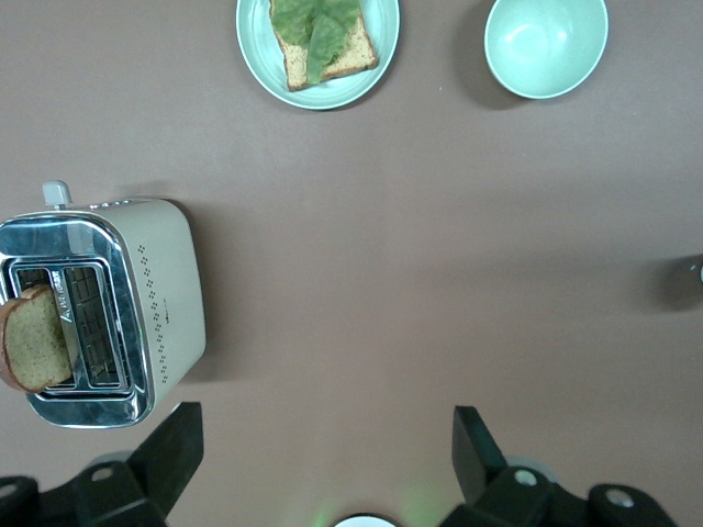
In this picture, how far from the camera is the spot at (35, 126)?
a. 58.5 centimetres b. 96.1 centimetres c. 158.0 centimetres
a. 58.5 centimetres
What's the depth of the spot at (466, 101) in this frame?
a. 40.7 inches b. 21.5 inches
b. 21.5 inches
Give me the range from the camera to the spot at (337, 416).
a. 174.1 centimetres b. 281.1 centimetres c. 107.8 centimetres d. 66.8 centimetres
d. 66.8 centimetres
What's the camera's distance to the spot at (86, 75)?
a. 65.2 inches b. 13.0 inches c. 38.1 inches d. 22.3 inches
d. 22.3 inches
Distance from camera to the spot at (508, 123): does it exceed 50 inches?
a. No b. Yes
a. No
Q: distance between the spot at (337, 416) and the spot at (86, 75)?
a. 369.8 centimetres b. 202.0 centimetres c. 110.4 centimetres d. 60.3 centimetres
d. 60.3 centimetres
